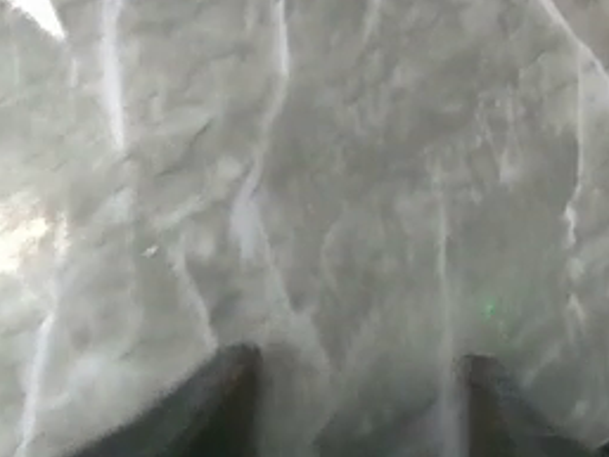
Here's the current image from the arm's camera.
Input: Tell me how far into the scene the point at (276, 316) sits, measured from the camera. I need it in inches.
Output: 6.2 in.
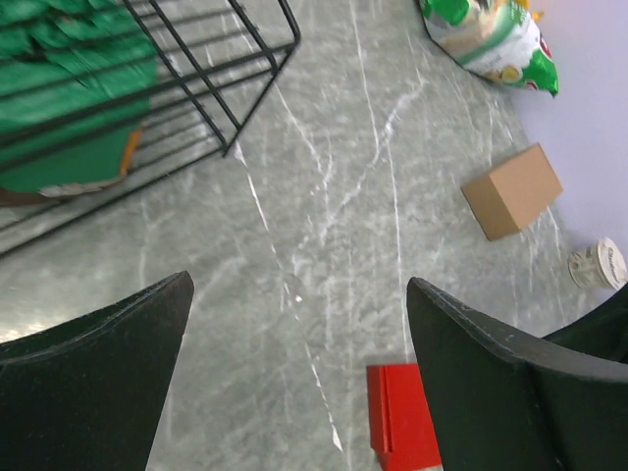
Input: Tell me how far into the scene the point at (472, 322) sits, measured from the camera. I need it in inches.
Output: 3.8 in.
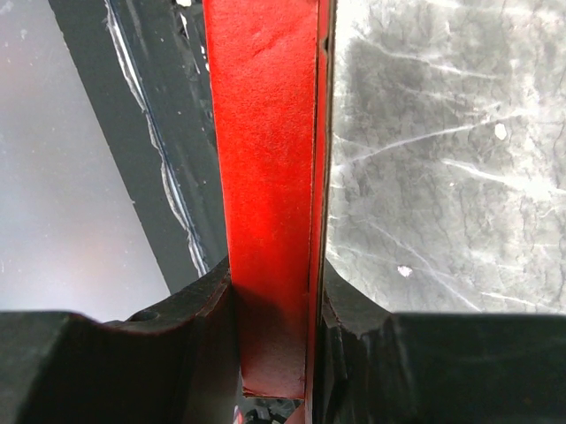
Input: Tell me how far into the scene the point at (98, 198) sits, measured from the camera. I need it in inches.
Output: 12.7 in.
